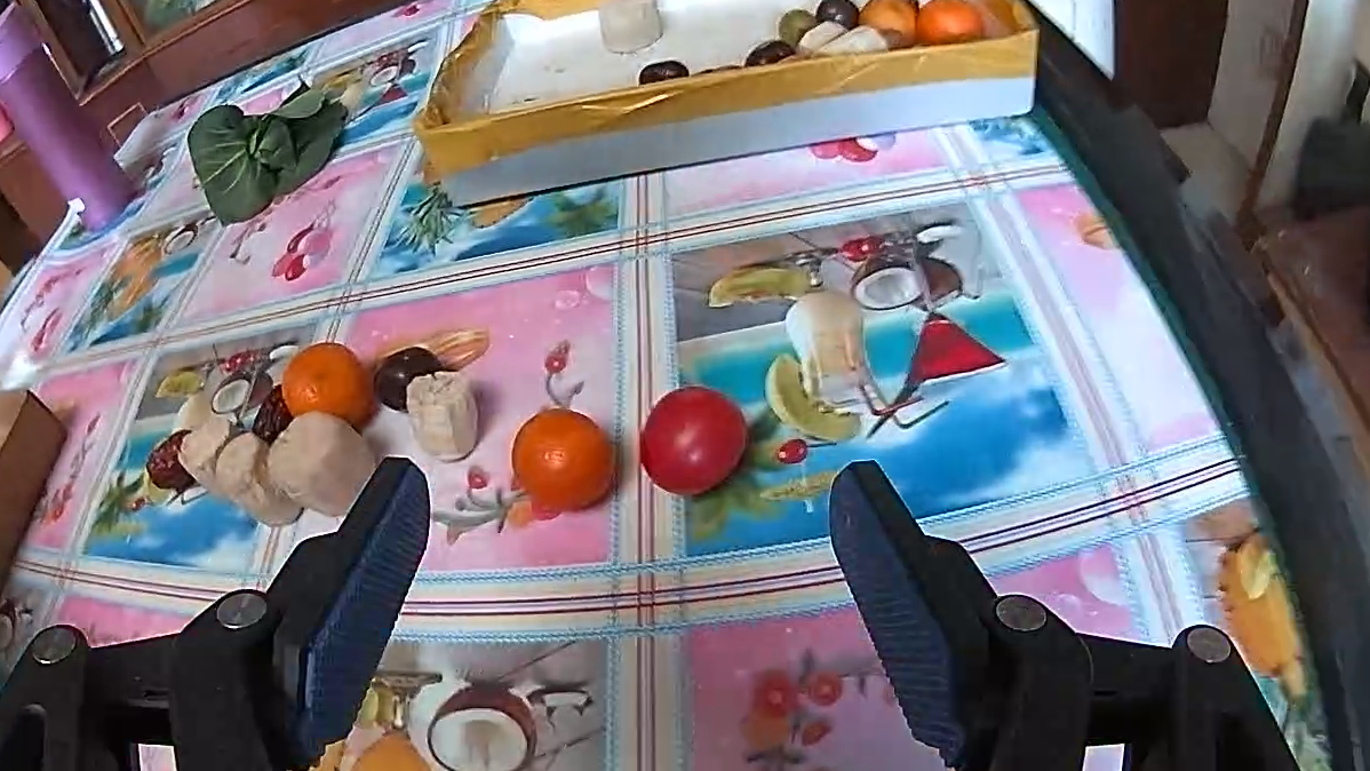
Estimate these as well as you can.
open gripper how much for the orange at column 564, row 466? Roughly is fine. About 3 cm
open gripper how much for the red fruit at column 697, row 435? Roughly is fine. About 3 cm
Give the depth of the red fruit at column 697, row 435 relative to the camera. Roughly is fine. About 19 cm
